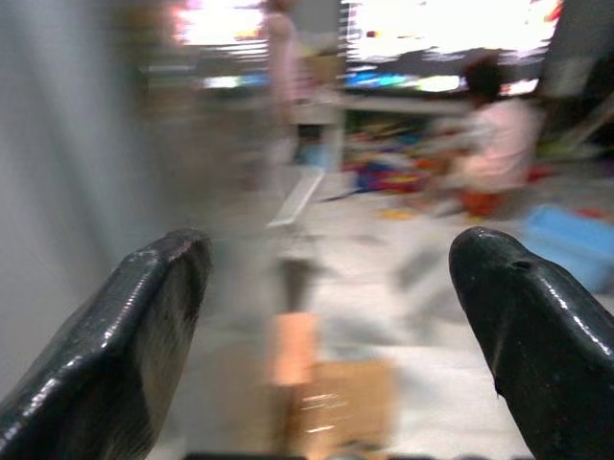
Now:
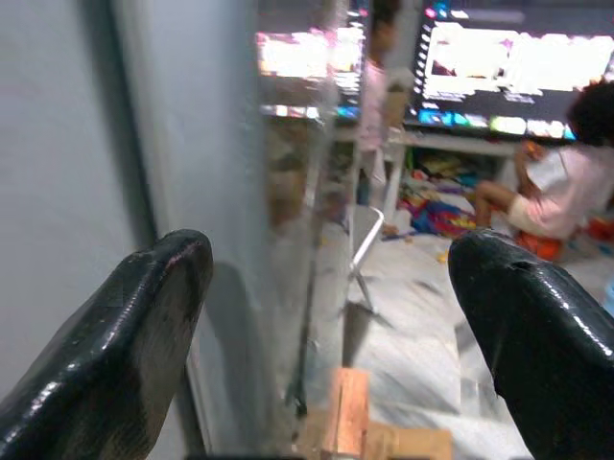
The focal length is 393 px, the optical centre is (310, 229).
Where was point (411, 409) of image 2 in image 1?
[359, 346]
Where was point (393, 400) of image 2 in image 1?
[343, 340]
